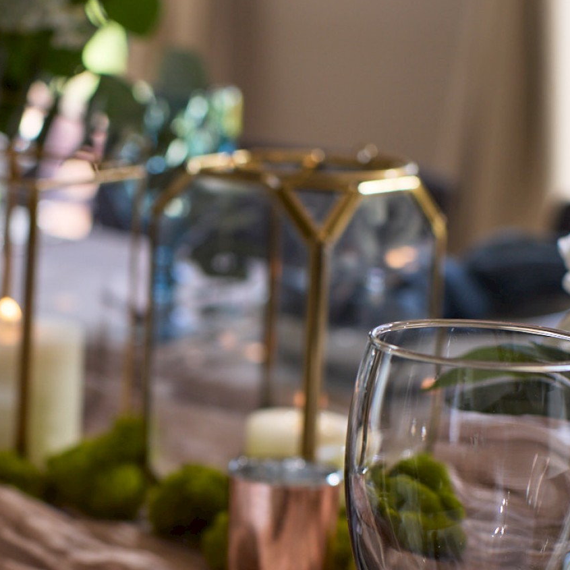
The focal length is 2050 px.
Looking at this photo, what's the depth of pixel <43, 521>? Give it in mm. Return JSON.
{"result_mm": 979}
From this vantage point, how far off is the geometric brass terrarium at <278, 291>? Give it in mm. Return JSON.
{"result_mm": 1106}
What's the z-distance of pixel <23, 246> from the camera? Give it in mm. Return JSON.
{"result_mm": 1089}
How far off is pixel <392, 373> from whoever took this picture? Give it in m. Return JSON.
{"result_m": 0.663}
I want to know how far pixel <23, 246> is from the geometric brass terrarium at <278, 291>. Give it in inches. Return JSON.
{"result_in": 5.5}
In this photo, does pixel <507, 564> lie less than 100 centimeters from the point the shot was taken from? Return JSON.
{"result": true}
